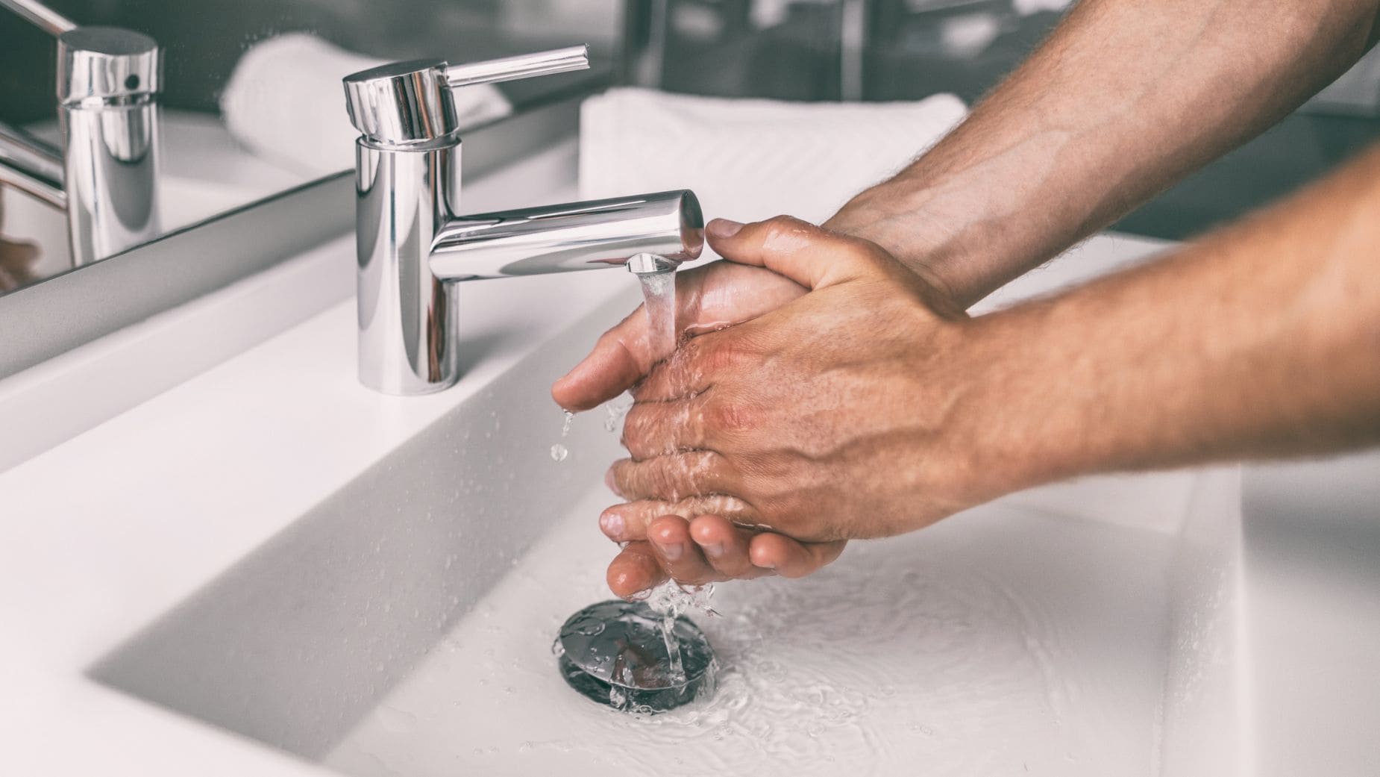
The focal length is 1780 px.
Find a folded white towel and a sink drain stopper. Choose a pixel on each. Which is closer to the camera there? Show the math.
Folded white towel: at (751, 149), depth ~ 101.6 cm
Sink drain stopper: at (632, 657), depth ~ 76.4 cm
Depths: 76.4 < 101.6
Answer: sink drain stopper
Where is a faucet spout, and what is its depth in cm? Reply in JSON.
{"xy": [468, 243], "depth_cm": 75.0}
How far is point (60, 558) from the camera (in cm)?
65.6
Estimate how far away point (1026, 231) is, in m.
0.829
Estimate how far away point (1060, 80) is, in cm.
84.8
